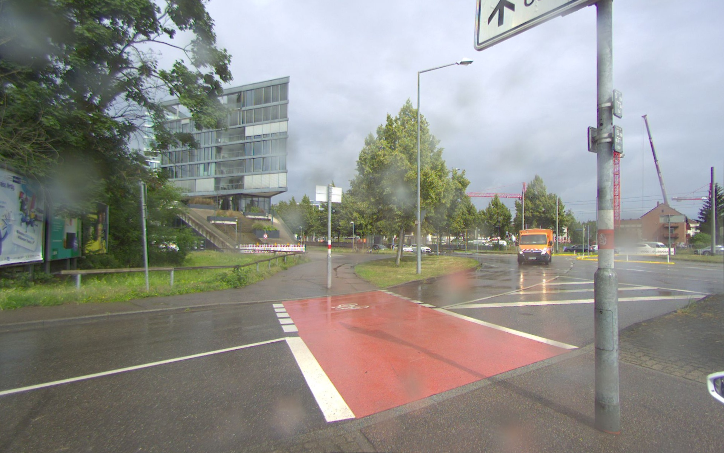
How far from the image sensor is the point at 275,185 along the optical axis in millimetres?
64856

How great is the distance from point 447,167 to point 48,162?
28.1 metres

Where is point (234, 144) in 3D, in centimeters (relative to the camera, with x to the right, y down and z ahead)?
(-2535, -1580, 7233)

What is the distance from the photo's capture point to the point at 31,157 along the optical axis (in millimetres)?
11088

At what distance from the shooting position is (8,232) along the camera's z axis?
1035 centimetres

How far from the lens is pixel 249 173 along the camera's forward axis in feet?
221

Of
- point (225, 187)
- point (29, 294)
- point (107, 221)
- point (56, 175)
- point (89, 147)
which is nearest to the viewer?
point (29, 294)

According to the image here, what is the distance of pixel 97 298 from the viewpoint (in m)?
8.97

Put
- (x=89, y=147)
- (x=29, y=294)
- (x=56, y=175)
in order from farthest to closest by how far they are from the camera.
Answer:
(x=89, y=147) → (x=56, y=175) → (x=29, y=294)

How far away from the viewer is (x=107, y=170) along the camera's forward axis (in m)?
15.0

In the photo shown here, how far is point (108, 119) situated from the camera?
12.0 m

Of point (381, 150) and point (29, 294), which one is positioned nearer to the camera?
point (29, 294)

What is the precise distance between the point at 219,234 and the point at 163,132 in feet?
124

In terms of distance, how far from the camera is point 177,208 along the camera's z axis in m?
23.7

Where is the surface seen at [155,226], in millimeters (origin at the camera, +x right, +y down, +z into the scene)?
(-12885, -180, 22913)

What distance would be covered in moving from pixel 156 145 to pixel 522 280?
23.6 m

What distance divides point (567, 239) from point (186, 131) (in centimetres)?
1426

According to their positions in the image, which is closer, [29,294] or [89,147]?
[29,294]

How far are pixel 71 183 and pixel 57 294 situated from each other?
4598 mm

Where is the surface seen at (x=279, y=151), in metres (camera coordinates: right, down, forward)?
(-14.89, -13.10, 64.89)

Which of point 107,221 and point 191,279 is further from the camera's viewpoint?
point 107,221

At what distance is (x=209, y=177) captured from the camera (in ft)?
235

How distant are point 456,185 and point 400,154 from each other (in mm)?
11737
